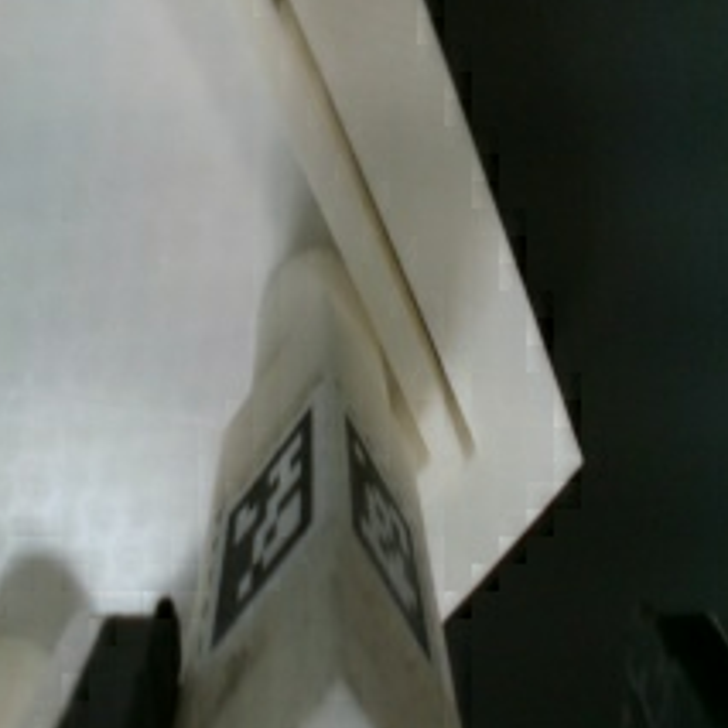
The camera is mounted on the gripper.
Query: The point at [322, 121] closer than 50 mm to the lens?
Result: No
Query: Please compute the straight-line distance between the point at [695, 155] and the point at [322, 121].
Result: 105 mm
Query: Could you work out the distance between the point at [541, 32] and the point at [387, 97]?
Result: 50 mm
Query: Compute the depth of the point at [541, 32] in camera coordinates.
Result: 132 mm
Query: Estimate the camera's range to the point at [128, 210].
Result: 130 mm
Query: Kindly provide the distance between the point at [135, 599] and the point at [135, 213].
Result: 67 mm
Query: From where the camera sits, does the point at [135, 213] lie nearer than the point at [387, 97]?
Result: No
